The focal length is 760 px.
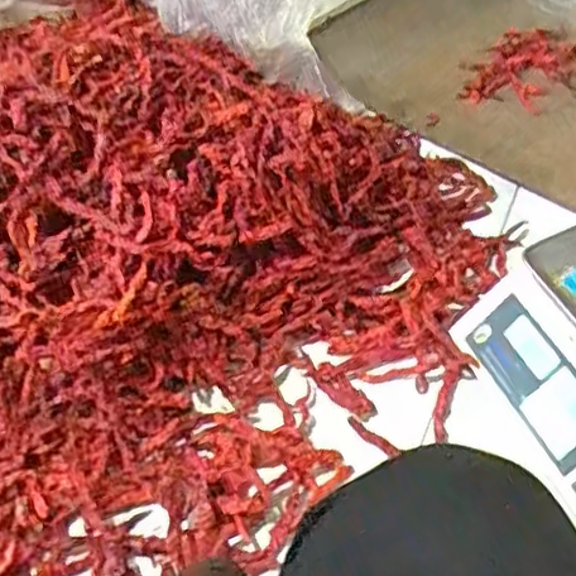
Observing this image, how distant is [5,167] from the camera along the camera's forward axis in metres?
0.877

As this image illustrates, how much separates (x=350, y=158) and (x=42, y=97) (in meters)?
0.363

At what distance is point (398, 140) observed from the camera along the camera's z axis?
1.015 m

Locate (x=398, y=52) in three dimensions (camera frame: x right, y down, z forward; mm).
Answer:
(175, -375, 1184)

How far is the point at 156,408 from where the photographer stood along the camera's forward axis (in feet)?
2.645

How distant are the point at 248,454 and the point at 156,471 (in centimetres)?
9.1

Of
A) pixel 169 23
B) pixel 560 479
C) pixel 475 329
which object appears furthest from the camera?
pixel 169 23

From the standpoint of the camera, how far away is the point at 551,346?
2.461 ft

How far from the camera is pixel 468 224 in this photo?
94.2 centimetres

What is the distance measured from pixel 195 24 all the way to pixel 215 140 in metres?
0.363

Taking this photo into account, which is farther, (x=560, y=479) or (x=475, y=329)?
(x=475, y=329)

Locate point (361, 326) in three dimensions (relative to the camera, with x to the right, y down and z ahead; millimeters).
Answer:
(82, 42, 849)

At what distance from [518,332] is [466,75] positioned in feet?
1.662

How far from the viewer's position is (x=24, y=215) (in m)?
0.843

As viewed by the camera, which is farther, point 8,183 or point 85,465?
point 8,183

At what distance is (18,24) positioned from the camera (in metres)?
1.219

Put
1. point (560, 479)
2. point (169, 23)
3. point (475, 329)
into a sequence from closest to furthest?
1. point (560, 479)
2. point (475, 329)
3. point (169, 23)

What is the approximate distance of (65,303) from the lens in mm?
838

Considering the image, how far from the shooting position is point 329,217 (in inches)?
34.80

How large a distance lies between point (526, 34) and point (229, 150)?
1.865 ft

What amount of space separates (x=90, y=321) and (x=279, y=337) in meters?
0.200

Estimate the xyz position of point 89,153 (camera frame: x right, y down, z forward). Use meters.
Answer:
(-0.224, -0.153, 0.875)

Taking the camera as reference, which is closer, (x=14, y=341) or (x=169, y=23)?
(x=14, y=341)
